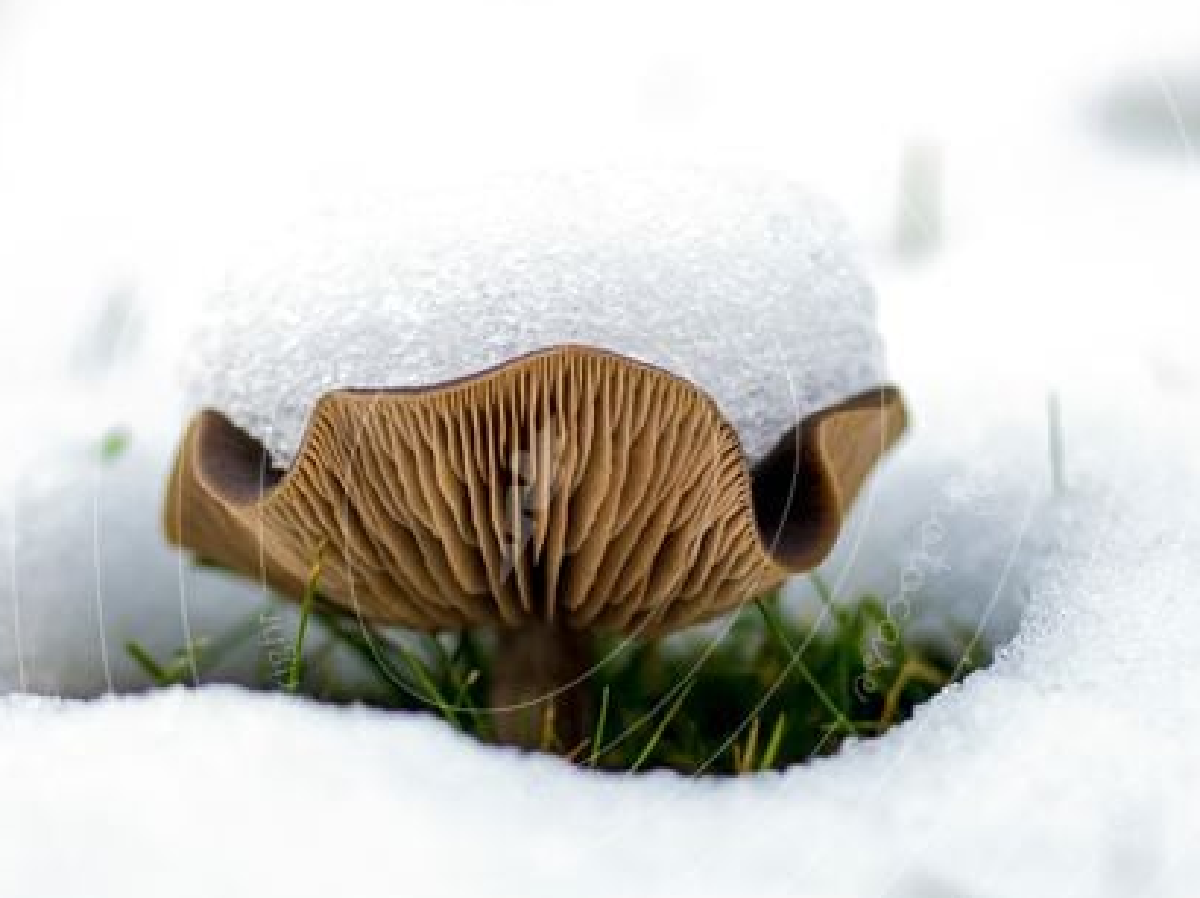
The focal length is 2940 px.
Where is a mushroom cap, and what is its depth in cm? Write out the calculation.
Position in the image: (528, 495)
Edges: (165, 507), (861, 484)
Size in pixels = √((861 - 165)² + (507 - 484)²) = 696 px
Actual size ≈ 5.0 cm
Depth = focal length × actual size / size in pixels = 2940 × 5.0 / 696 = 21.1 cm
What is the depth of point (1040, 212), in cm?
27.6
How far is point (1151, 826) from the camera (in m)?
0.198
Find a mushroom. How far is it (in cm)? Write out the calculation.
Position in the image: (551, 434)
Edges: (165, 527), (873, 352)
Size in pixels = √((873 - 165)² + (527 - 352)²) = 729 px
Actual size ≈ 5.3 cm
Depth = focal length × actual size / size in pixels = 2940 × 5.3 / 729 = 21.4 cm
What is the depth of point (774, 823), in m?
0.202
